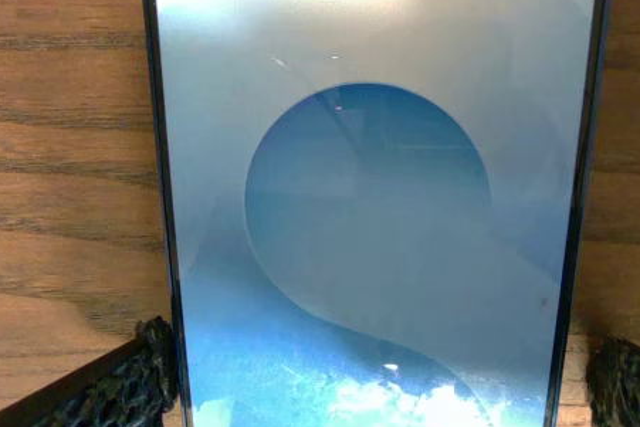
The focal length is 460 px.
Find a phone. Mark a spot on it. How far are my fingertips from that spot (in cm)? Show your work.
Where the fingertips would meet: at (378, 365), depth ≈ 9.5 cm
Phone: at (375, 71), depth ≈ 7.6 cm
Ahead = object depth - fingertip depth = 7.6 - 9.5 = -1.9 cm
Right of the fingertips ≈ 0.0 cm
Down from the fingertips ≈ -5.5 cm
Total distance = √(ahead² + right² + down²) = √((-1.9)² + 0.0² + (-5.5)²) = 5.8 cm
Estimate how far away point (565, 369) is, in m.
0.10
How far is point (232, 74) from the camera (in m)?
0.08
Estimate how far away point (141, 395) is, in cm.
8.9
